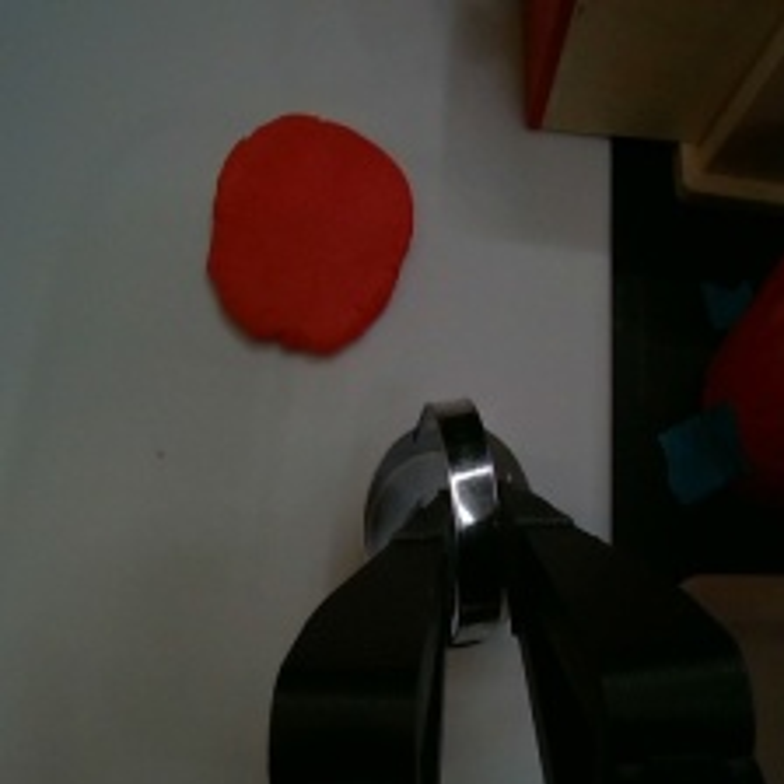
Q1. For my lab report, what is the width of the dough seen at (309, 229)?
A1. The dough seen at (309, 229): about 7.7 centimetres.

Q2. How far is the dough seen at (309, 229) from me, looking through this camera?
A2. 22.3 centimetres from the camera.

